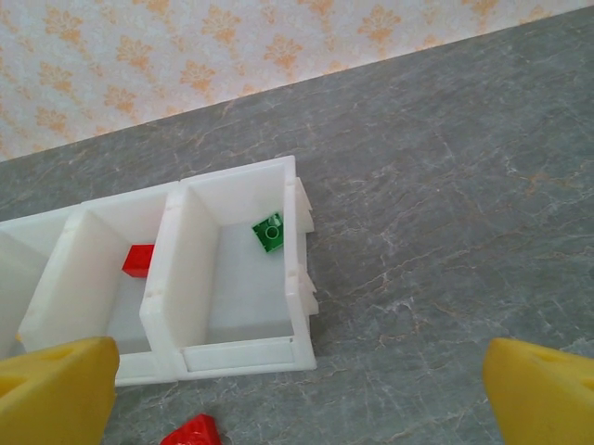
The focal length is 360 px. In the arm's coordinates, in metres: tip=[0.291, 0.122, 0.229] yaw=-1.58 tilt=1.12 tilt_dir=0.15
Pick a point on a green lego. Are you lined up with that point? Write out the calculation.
Green lego: pixel (269, 231)
Where the gripper would land, going straight down: (392, 441)
Offset right in the picture ≈ -0.093 m
Offset up in the picture ≈ 0.183 m
Picture right, in the arm's axes = (cos(yaw), sin(yaw)) = (cos(-1.58), sin(-1.58)) = (-0.009, -1.000)
Picture up, in the arm's axes = (-sin(yaw), cos(yaw)) = (1.000, -0.009)
Move = offset right × picture right + offset up × picture up = -0.093 × (-0.009, -1.000) + 0.183 × (1.000, -0.009) = (0.184, 0.091) m
Goal = tip + move = (0.291, 0.122) + (0.184, 0.091) = (0.475, 0.213) m
Length of the move = √(0.184² + 0.091²) = 0.205 m
Lined up (within 0.02 m)? 0.205 ≥ 0.02, so no
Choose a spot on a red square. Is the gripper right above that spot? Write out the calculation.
Red square: pixel (136, 263)
Where the gripper would land, going straight down: (392, 441)
Offset right in the picture ≈ -0.241 m
Offset up in the picture ≈ 0.166 m
Picture right, in the arm's axes = (cos(yaw), sin(yaw)) = (cos(-1.58), sin(-1.58)) = (-0.009, -1.000)
Picture up, in the arm's axes = (-sin(yaw), cos(yaw)) = (1.000, -0.009)
Move = offset right × picture right + offset up × picture up = -0.241 × (-0.009, -1.000) + 0.166 × (1.000, -0.009) = (0.168, 0.240) m
Goal = tip + move = (0.291, 0.122) + (0.168, 0.240) = (0.459, 0.362) m
Length of the move = √(0.168² + 0.240²) = 0.293 m
Lined up (within 0.02 m)? 0.293 ≥ 0.02, so no
